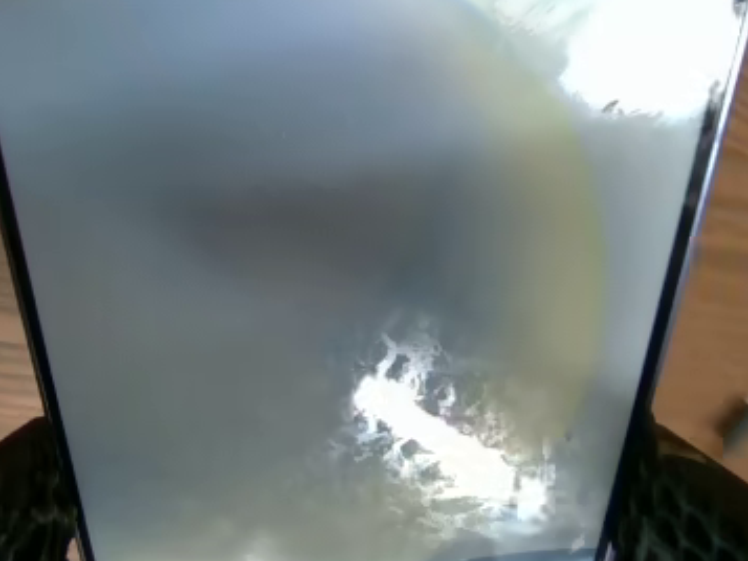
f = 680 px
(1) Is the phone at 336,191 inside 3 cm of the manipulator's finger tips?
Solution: Nope
